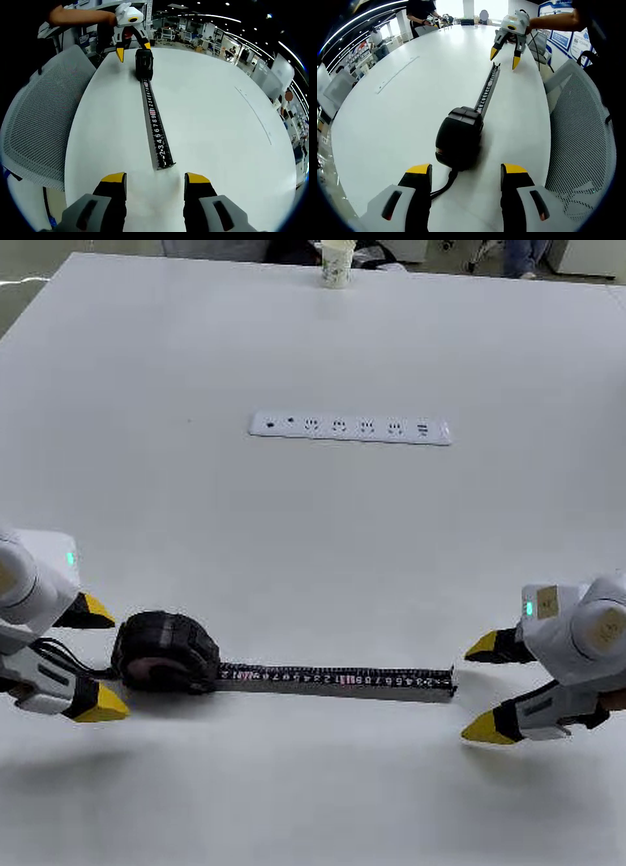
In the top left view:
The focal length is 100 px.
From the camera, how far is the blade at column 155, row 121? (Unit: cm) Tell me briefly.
That's 17.8 centimeters.

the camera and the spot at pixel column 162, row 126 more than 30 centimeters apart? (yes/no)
no

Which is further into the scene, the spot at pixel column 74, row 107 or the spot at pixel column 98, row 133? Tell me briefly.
The spot at pixel column 74, row 107 is deeper.

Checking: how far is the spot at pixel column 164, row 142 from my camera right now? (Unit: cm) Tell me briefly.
About 15.5 centimeters.

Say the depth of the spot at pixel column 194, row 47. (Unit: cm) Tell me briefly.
328.4 centimeters or so.

